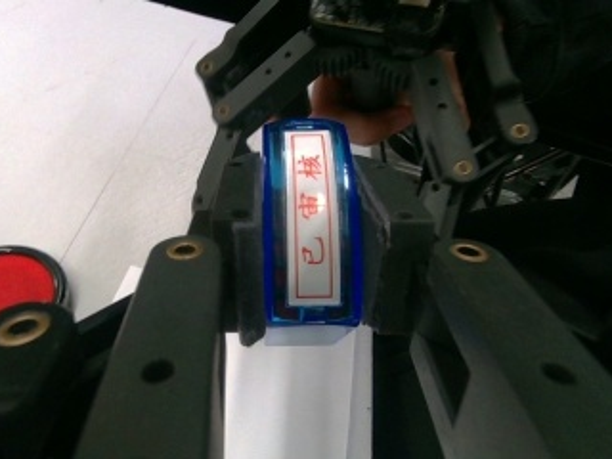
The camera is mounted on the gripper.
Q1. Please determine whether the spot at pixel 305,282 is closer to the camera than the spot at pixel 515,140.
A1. yes

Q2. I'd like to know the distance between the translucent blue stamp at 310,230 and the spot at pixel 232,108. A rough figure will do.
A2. about 8 centimeters

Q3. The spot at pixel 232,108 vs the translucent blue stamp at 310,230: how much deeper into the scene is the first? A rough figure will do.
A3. about 6 centimeters

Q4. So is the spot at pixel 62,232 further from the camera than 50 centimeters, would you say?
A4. no

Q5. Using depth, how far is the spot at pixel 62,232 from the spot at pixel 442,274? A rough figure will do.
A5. about 25 centimeters

